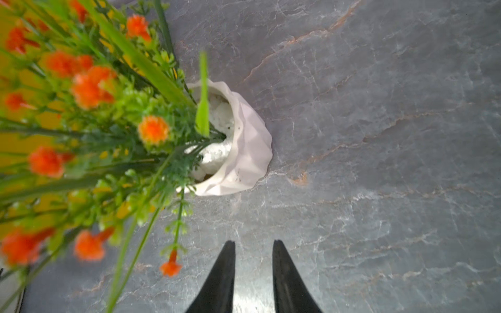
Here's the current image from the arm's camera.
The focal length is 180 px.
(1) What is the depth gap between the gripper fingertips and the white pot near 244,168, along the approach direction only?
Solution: Around 55 mm
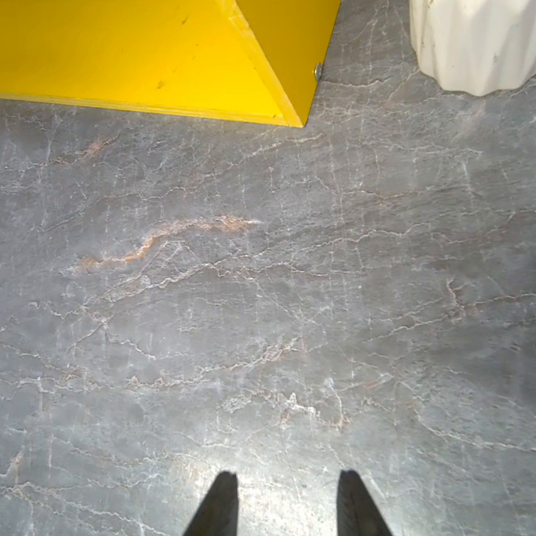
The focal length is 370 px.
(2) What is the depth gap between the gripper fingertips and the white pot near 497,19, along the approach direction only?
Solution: Around 139 mm
